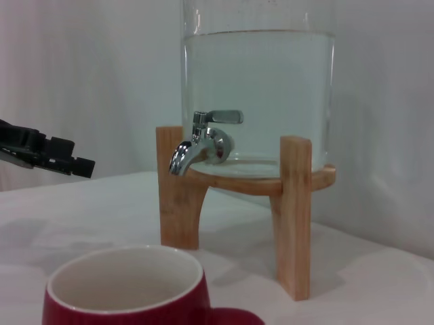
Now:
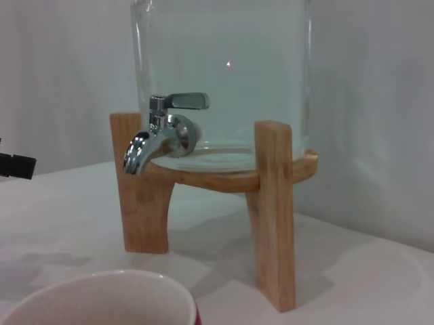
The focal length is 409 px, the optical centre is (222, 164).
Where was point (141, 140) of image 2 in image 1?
[184, 148]
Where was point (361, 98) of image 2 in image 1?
[376, 120]
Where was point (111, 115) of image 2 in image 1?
[157, 128]
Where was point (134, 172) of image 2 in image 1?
[177, 174]
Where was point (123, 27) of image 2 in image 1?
[164, 49]
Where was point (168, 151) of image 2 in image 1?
[206, 158]
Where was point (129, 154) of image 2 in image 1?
[174, 159]
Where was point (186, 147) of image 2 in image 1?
[220, 156]
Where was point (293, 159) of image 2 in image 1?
[313, 170]
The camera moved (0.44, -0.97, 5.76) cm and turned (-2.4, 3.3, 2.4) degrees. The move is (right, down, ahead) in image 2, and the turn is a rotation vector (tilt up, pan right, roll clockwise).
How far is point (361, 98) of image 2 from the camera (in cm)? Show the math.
Match in image 1: (376, 120)
Lens distortion: small
Corrected for the turn = (376, 120) rotated by (2.4, -3.3, -2.4) degrees = (348, 98)
Parallax in x = 348 − 361 = -13 px
Pixels from centre = 348 − 222 = 126 px
Depth = (focal length × move right − pixels from centre × move ahead) ÷ parallax = (409 × 0.44 − 126 × 5.76) ÷ (-13) = (179.96 − 725.76) ÷ (-13) = -545.8 ÷ (-13) = 42.0 cm
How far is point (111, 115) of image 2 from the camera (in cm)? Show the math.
Match in image 1: (157, 128)
Lens distortion: small
Corrected for the turn = (157, 128) rotated by (2.4, -3.3, -2.4) degrees = (130, 113)
Parallax in x = 130 − 111 = 19 px
Pixels from centre = 130 − 222 = -92 px
Depth = (focal length × move right − pixels from centre × move ahead) ÷ parallax = (409 × 0.44 − (-92) × 5.76) ÷ 19 = (179.96 − (-529.92)) ÷ 19 = 709.88 ÷ 19 = 37.4 cm
